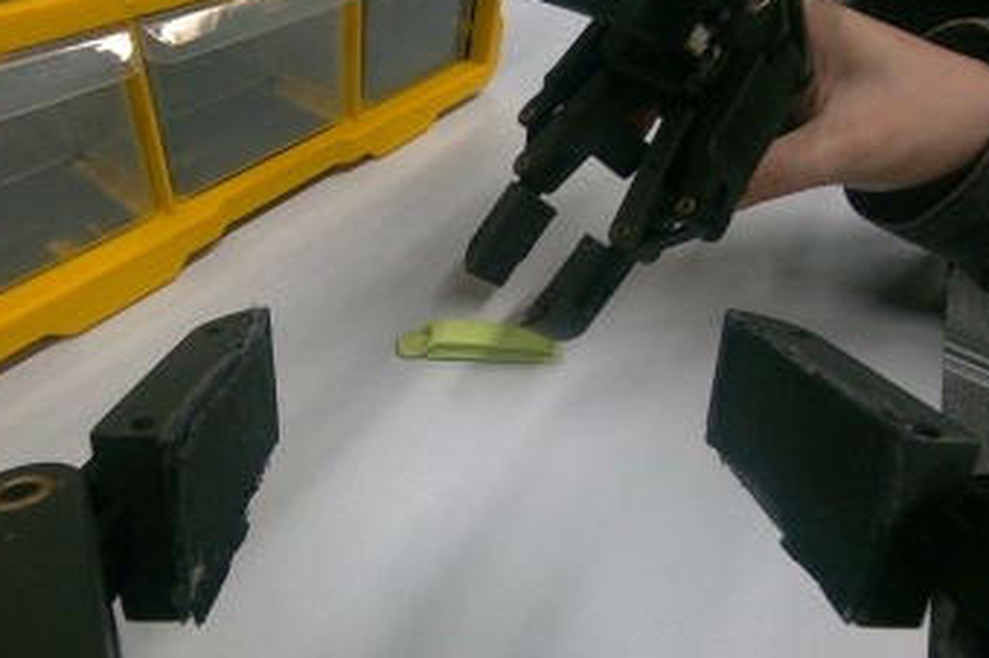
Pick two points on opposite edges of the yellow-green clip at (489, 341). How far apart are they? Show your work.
Real size ~ 6.6 cm
Opposite edges: (400, 338), (557, 344)
Apparent size = sqrt((557 - 400)**2 + (344 - 338)**2) = 157 px
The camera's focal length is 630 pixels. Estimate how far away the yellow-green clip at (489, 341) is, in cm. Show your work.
Distance from the camera = focal length * real size / apparent size = 630 * 6.6 / 157 = 26.5 cm
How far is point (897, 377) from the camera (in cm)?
28.7
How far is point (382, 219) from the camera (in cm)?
33.1
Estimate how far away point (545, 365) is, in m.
0.270
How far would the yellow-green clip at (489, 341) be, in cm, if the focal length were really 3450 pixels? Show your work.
Distance from the camera = focal length * real size / apparent size = 3450 * 6.6 / 157 = 145.0 cm
